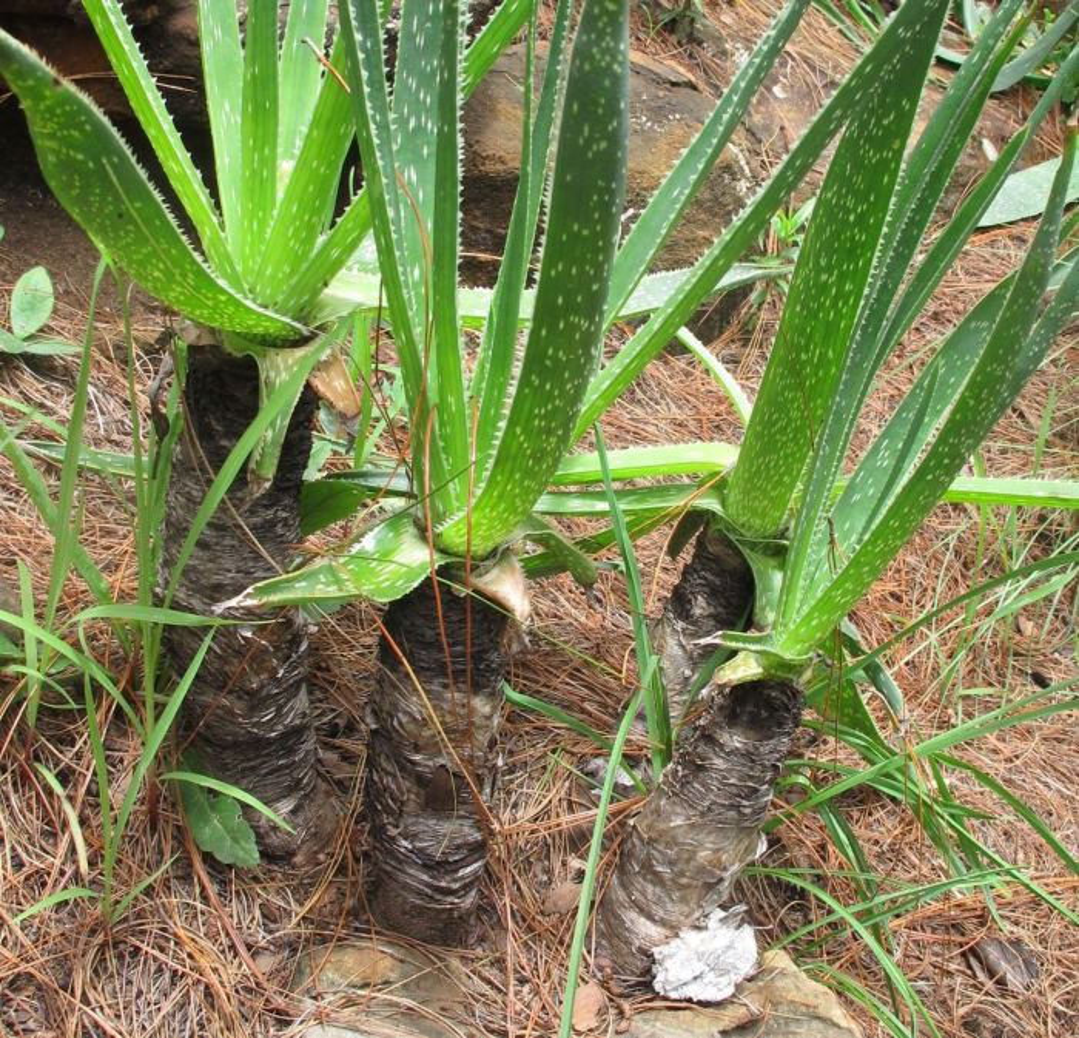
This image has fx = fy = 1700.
Give me the difference in range between the point at (612, 633) and the aloe leaf near (954, 429), the first being farther. [metres] Answer in a sentence.

The distance from the camera to the point at (612, 633) minus the distance to the aloe leaf near (954, 429) comes out to 0.61 meters.

Report the depth value at the thick aloe stem near (227, 563). [metres] Answer in a sentence.

From where the picture was taken, the thick aloe stem near (227, 563) is about 1.30 meters away.

Quick check: how far is the aloe leaf near (954, 429) from the point at (336, 833)? [metres] Answer in a sentence.

The aloe leaf near (954, 429) and the point at (336, 833) are 0.65 meters apart.

Need depth of the point at (165, 545) from the camera. [metres] Answer in a sentence.

From the viewpoint of this photo, the point at (165, 545) is 1.34 meters away.

the depth at the point at (159, 485)? [metres] Answer in a sentence.

Looking through the camera, the point at (159, 485) is about 1.29 meters away.

How much distance lies between the point at (612, 633) and the thick aloe stem near (227, 563), point to point? [metres] Answer in a sentence.

The 3D distance between the point at (612, 633) and the thick aloe stem near (227, 563) comes to 0.57 meters.

